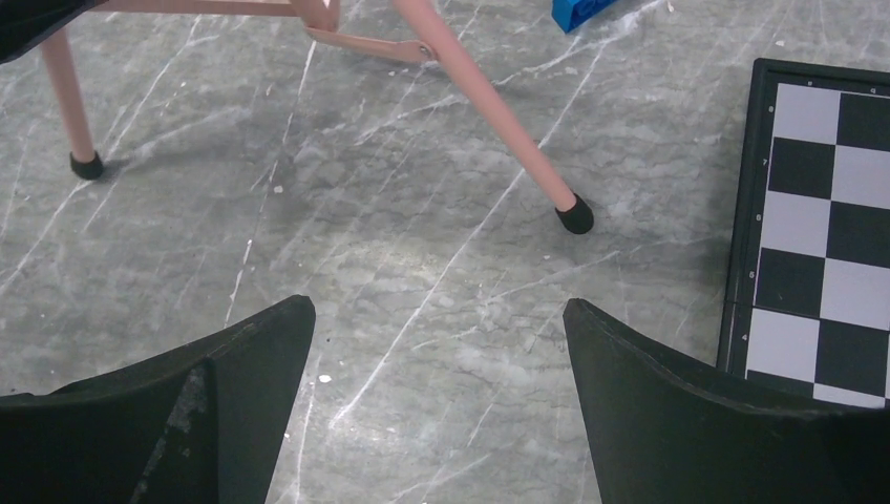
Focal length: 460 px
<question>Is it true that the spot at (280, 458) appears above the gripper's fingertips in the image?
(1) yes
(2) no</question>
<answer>(2) no</answer>
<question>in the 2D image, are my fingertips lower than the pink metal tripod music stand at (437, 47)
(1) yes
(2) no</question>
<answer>(1) yes</answer>
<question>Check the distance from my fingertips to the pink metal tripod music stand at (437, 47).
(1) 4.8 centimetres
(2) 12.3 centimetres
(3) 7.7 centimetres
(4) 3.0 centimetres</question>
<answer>(2) 12.3 centimetres</answer>
